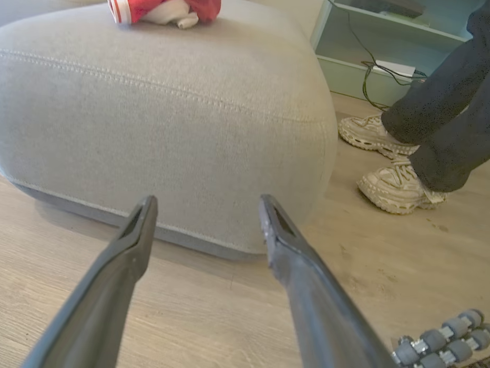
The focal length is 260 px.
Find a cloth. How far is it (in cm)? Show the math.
Position in the image: (159, 6)
Edges: (110, 8), (220, 8)
Size in the image = 220 − 110 = 110 px
Physical size ≈ 17.2 cm
Distance = focal length × physical size / size in the image = 260 × 17.2 / 110 = 40.7 cm
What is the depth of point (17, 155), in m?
0.40
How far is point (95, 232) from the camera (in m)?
0.53
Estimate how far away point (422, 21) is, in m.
1.16
